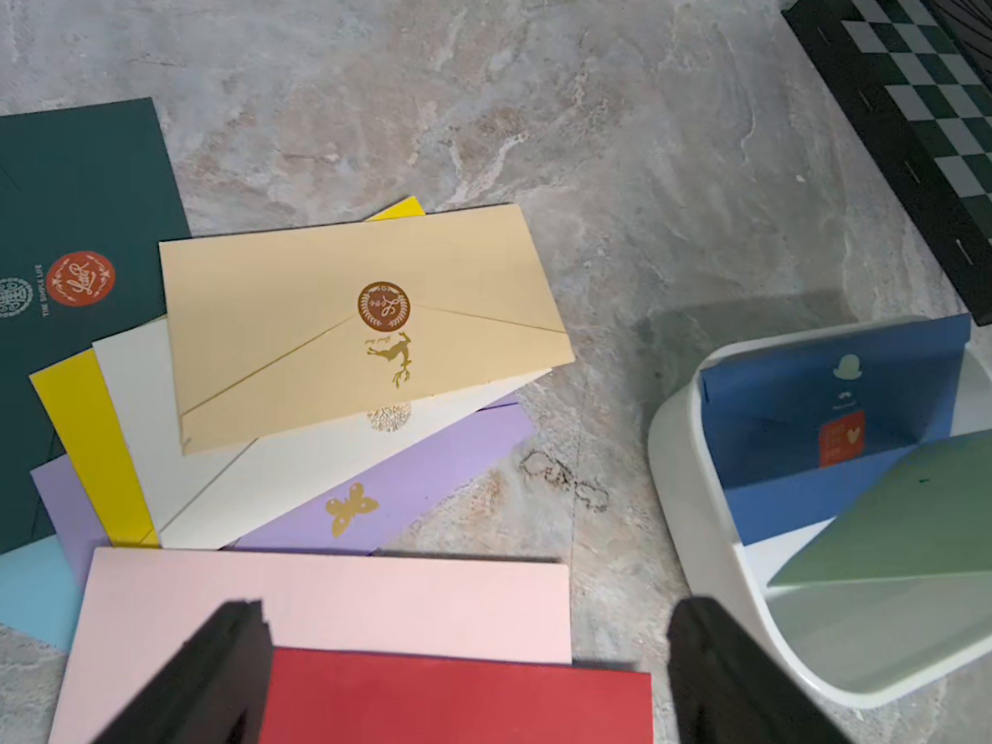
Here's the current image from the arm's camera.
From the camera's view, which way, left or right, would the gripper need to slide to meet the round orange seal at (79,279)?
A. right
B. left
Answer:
B. left
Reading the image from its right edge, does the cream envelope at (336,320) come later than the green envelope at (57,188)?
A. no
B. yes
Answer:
A. no
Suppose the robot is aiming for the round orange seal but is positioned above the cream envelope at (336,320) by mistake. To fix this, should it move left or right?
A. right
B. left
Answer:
B. left
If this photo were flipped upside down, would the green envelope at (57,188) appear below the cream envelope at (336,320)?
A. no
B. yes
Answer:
B. yes
